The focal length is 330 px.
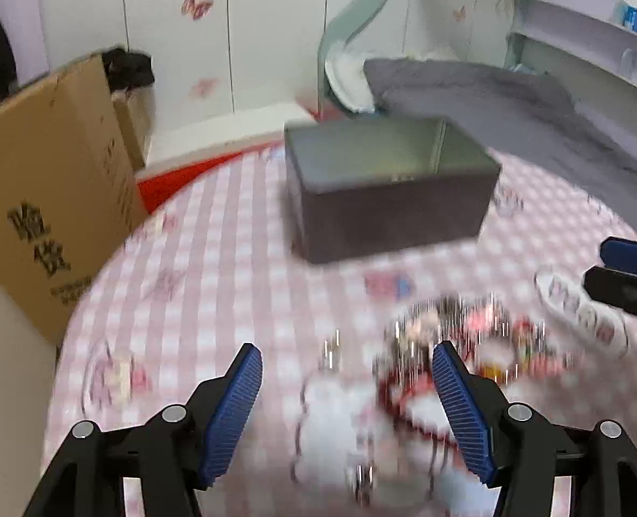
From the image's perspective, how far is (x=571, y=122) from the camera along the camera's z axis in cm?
96.1

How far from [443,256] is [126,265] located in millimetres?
244

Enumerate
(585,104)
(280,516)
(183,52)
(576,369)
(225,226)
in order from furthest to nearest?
(585,104), (183,52), (225,226), (576,369), (280,516)

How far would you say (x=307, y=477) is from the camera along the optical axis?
13.4 cm

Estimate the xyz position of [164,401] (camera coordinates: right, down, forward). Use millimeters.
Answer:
(-88, 79, 161)

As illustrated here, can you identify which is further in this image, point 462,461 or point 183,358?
point 183,358

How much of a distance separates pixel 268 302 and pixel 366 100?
1.116m

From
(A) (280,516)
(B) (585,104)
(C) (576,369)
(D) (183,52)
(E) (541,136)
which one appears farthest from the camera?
(B) (585,104)

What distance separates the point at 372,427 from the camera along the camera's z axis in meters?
0.152

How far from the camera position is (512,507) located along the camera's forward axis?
0.040 m

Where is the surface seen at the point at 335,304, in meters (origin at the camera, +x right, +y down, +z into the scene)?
(0.010, 0.029, 0.207)

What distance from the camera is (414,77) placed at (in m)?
1.077

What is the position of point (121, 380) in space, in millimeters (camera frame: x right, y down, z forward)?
(-121, 73, 168)

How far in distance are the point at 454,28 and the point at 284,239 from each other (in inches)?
65.15

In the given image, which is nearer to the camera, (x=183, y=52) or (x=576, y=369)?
(x=576, y=369)

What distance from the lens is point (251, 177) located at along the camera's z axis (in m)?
0.311

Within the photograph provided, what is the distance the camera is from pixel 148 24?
2.895ft

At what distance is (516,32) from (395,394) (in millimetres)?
2014

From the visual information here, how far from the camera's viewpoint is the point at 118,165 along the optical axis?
0.743 metres

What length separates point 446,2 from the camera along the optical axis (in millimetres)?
1152

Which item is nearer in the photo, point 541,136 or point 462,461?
point 462,461

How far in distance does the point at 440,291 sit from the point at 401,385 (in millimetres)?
75

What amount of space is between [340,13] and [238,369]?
57.24 inches
